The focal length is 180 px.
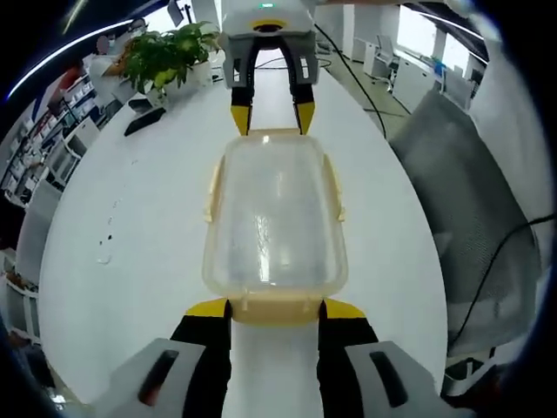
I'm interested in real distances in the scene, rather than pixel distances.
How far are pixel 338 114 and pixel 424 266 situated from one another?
1.218 feet

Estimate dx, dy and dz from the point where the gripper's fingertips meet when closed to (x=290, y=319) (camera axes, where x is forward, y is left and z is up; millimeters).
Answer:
(-17, -12, -17)

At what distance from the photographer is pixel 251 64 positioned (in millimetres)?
136

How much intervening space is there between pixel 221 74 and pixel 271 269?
833 mm

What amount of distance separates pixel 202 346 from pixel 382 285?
21.9cm

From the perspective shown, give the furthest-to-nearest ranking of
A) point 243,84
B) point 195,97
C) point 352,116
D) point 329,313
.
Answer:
1. point 195,97
2. point 352,116
3. point 243,84
4. point 329,313

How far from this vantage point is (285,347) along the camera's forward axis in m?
0.17

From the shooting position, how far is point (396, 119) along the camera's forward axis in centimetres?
166.0

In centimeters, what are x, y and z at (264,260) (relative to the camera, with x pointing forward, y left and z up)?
(17.8, 1.2, -4.4)

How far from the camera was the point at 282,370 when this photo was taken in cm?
15.5

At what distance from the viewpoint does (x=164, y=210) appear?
0.892ft

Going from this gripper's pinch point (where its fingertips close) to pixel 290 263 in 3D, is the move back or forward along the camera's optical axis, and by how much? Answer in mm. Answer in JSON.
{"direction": "forward", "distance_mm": 50}

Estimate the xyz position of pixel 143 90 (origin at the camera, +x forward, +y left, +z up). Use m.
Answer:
(0.439, 0.512, 0.482)

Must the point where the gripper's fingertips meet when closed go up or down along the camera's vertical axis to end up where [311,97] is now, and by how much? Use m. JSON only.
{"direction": "up", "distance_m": 0.172}

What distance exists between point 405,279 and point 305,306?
0.18 meters

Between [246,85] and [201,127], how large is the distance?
28.9cm

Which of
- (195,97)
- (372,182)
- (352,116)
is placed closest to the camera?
(372,182)

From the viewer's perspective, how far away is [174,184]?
299 mm

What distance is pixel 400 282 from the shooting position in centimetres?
19.3

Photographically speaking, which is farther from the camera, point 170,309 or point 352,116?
point 352,116

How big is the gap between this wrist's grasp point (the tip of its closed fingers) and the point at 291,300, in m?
0.02

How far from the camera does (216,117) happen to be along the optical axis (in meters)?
0.40

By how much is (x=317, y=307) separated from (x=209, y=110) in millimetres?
522

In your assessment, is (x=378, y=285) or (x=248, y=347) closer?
(x=248, y=347)

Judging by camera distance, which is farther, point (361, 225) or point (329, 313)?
point (361, 225)

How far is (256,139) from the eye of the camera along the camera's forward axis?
0.634 feet

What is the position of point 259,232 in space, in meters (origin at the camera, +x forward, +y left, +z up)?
(0.191, 0.017, -0.018)
